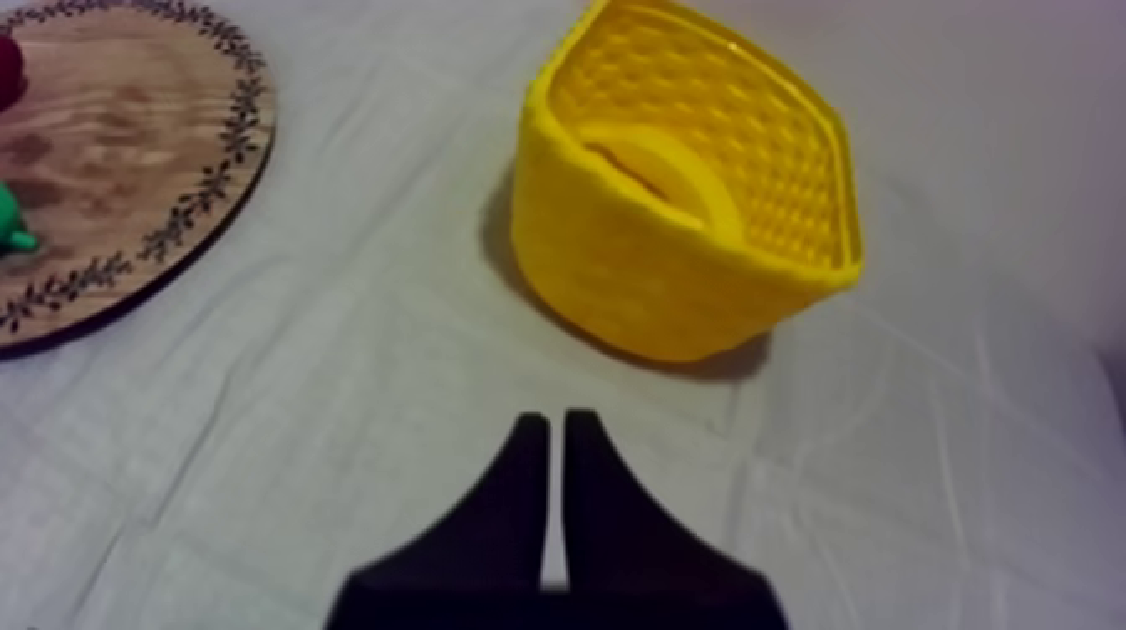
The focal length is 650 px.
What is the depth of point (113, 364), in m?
0.231
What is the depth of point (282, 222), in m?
0.307
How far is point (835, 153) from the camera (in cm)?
37.8
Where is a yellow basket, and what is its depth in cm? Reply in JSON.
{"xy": [686, 228], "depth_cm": 25.2}
